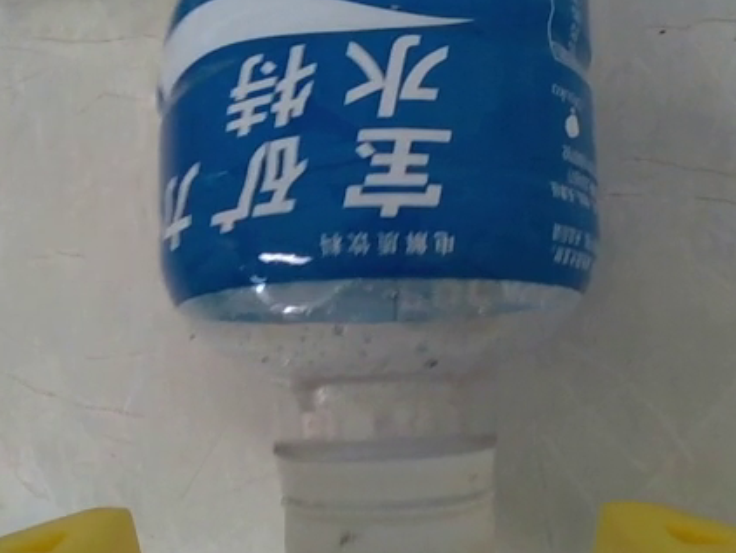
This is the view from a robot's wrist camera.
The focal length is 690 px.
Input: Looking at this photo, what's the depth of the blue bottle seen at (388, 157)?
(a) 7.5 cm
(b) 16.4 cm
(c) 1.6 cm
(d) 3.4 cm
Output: (a)
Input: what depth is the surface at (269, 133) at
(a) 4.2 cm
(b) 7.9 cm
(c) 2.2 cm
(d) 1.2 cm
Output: (b)
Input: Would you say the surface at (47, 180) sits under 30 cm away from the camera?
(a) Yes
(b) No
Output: (a)
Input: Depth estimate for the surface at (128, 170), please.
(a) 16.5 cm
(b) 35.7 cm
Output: (a)
